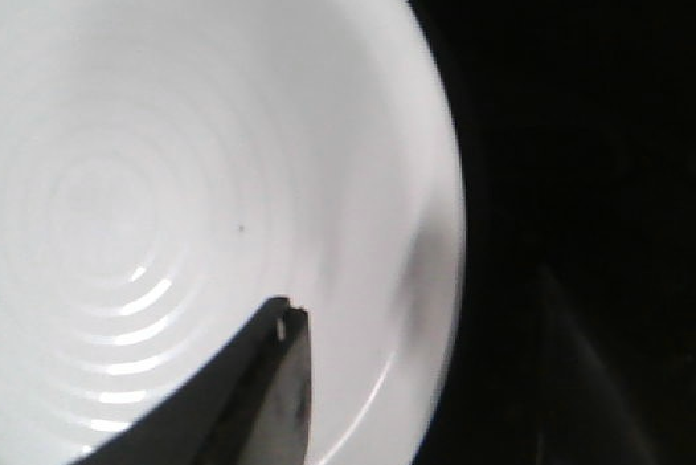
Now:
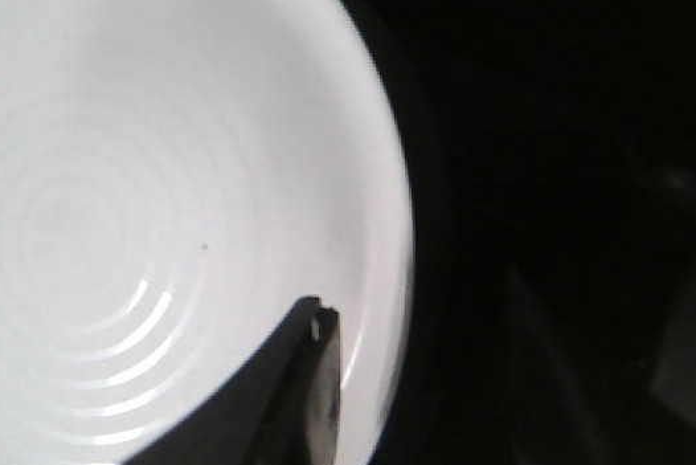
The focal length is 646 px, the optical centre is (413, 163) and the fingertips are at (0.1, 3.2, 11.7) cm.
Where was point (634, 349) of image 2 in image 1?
[681, 338]
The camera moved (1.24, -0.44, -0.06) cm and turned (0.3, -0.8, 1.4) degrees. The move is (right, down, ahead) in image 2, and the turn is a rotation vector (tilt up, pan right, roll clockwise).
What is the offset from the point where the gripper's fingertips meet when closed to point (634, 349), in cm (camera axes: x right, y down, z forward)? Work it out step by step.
Same point in image 1: (681, 338)
Lens distortion: small
Without the rotation = (681, 338) rotated by (-0.3, 0.8, -1.4) degrees = (696, 336)
Disparity in x = 696 - 634 = 62 px
Pixels from centre = 696 - 413 = 283 px
Depth = (focal length · move right - pixels from centre · move ahead) / disparity = (646 · 1.24 - 283 · (-0.06)) / 62 = (801.04 - (-16.98)) / 62 = 818.02 / 62 = 13.2 cm
Right of the camera = (x - centre x) · depth / focal length = (634 - 413) · 13.2 / 646 = 4.5 cm
Down from the camera = (y - centre y) · depth / focal length = (349 - 163) · 13.2 / 646 = 3.8 cm
Offset = (right, down, depth) - fingertips = (4.5, 3.8, 13.2) - (0.1, 3.2, 11.7) = (4.4, 0.6, 1.5) cm
Between the fingers? maybe
